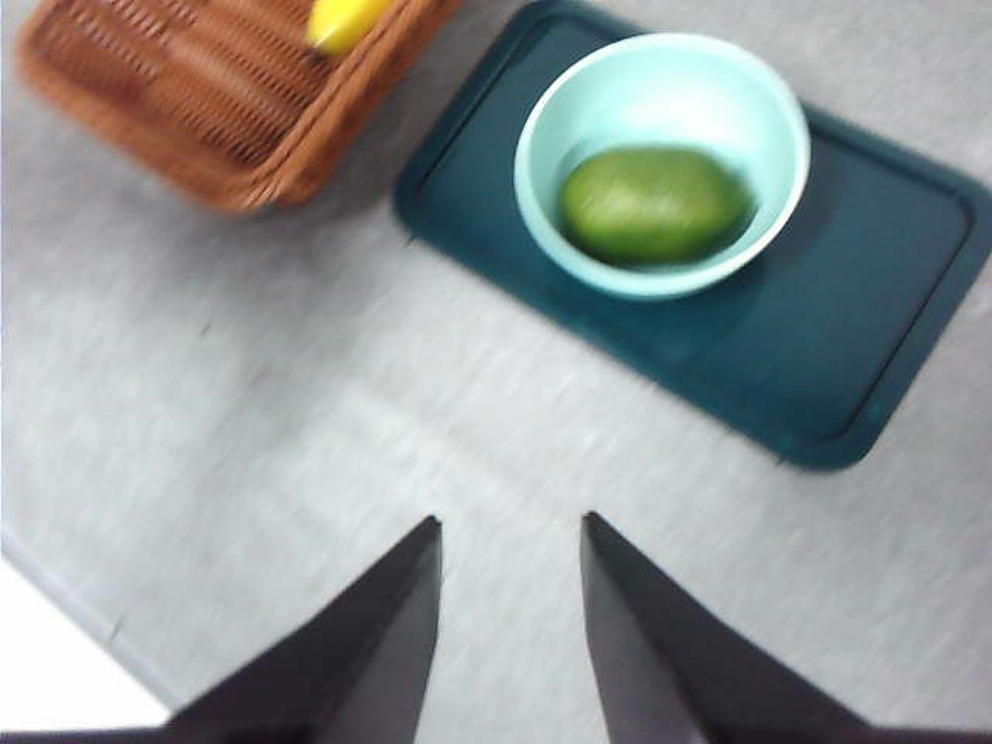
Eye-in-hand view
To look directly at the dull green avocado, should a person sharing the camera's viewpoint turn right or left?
Right

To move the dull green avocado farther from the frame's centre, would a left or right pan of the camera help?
Left

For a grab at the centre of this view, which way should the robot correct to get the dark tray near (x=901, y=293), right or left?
Right

